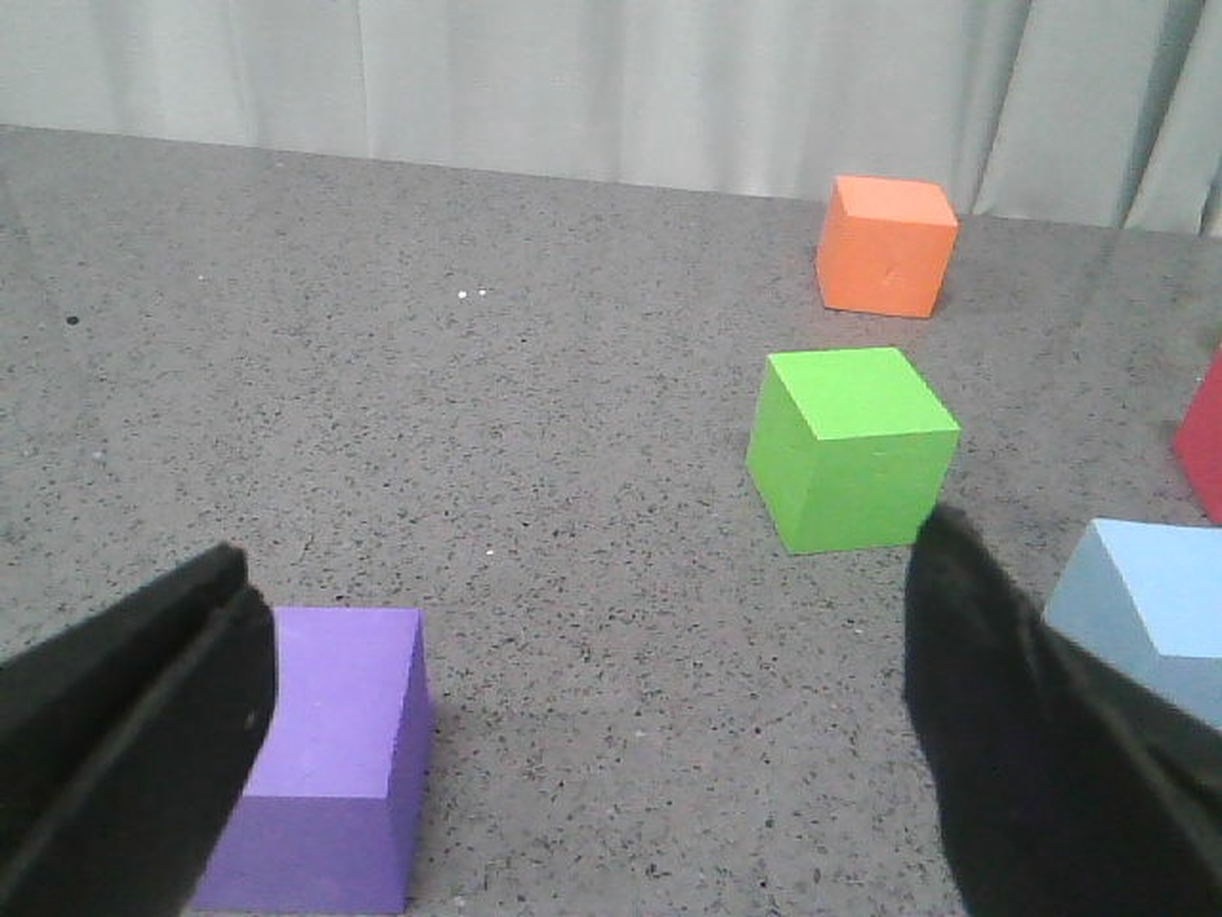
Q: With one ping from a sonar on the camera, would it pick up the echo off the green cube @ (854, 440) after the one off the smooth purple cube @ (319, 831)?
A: Yes.
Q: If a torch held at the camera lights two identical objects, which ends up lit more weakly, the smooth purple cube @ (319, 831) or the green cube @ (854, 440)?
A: The green cube.
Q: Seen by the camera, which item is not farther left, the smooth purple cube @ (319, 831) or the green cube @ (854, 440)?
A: The green cube.
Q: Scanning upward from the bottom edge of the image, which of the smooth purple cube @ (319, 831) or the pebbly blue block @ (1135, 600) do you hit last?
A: The pebbly blue block.
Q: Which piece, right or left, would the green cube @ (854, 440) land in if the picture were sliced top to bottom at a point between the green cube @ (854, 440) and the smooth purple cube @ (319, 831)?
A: Right.
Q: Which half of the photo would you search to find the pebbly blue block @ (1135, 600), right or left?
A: Right.
